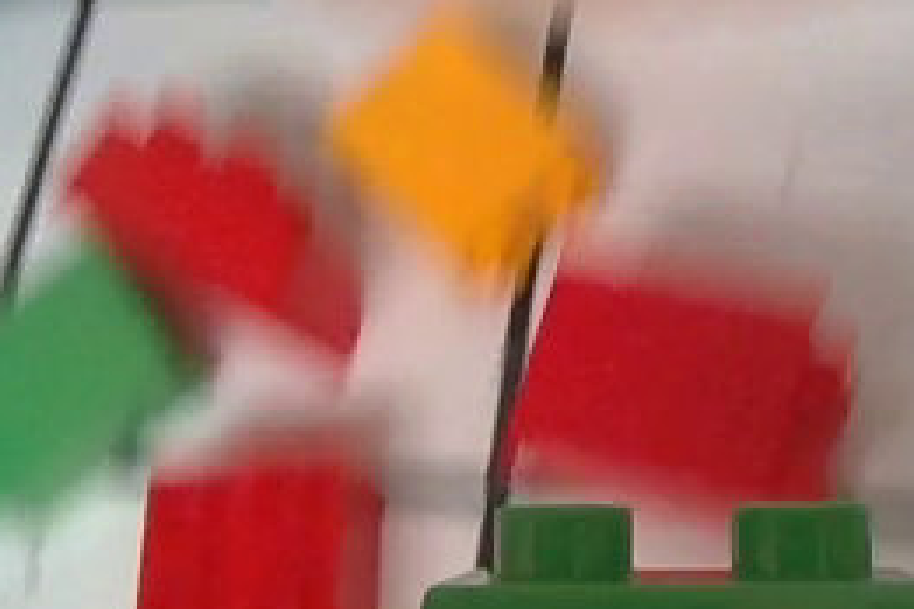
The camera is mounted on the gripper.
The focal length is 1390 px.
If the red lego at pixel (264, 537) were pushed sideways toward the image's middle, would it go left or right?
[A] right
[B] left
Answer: [A]
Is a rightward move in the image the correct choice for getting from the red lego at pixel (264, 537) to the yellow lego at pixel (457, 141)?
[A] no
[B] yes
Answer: [B]
